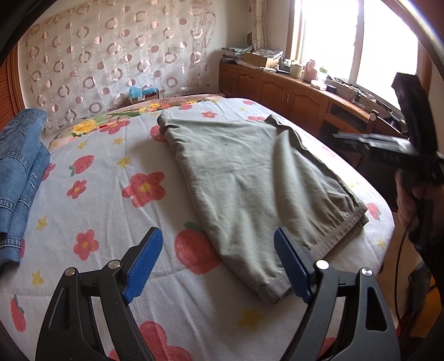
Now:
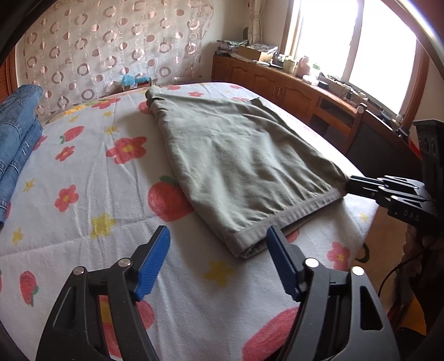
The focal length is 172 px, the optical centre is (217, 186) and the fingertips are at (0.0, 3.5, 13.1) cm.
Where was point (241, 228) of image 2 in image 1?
[272, 280]
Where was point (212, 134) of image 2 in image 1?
[234, 169]
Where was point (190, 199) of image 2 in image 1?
[220, 253]
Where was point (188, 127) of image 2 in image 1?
[210, 164]
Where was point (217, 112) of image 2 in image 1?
[235, 135]
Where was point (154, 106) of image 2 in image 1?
[169, 136]
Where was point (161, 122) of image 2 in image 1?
[179, 157]
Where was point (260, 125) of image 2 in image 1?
[279, 151]
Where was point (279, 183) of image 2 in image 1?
[304, 220]
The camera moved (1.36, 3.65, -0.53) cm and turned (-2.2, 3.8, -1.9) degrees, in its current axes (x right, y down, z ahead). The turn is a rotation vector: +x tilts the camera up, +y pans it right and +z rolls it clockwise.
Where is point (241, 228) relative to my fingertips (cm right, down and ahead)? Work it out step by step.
Match in image 1: (272, 280)
Lens distortion: too large to triangulate
Depth by eye ≈ 12.1 cm
Right of the camera = (x − centre x) × depth / focal length = (241 − 217) × 12.1 / 172 = 1.7 cm
Down from the camera = (y − centre y) × depth / focal length = (228 − 186) × 12.1 / 172 = 3.0 cm
From the fingertips = (right, down, depth) − fingertips = (1.7, 3.0, 12.1) − (0.0, 3.5, 13.1) = (1.7, -0.5, -1.0) cm
Between the fingers? yes
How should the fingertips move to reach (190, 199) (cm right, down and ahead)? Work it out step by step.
Match in image 1: (220, 253)
Lens distortion: small
Corrected for the turn = (220, 253) rotated by (2.2, -3.8, 1.9) degrees = (207, 245)
Shift in y = 245 − 199 = 46 px
Pixels from centre = 245 − 186 = 59 px
Depth = (focal length × move down − pixels from centre × move ahead) / shift = (172 × 3.65 − 59 × (-0.53)) / 46 = (627.8 − (-31.27)) / 46 = 659.07 / 46 = 14.3 cm
Right of the camera = (x − centre x) × depth / focal length = (190 − 217) × 14.3 / 172 = -2.2 cm
Down from the camera = (y − centre y) × depth / focal length = (199 − 186) × 14.3 / 172 = 1.1 cm
From the fingertips = (right, down, depth) − fingertips = (-2.2, 1.1, 14.3) − (0.0, 3.5, 13.1) = (-2.2, -2.4, 1.2) cm
Between the fingers? no
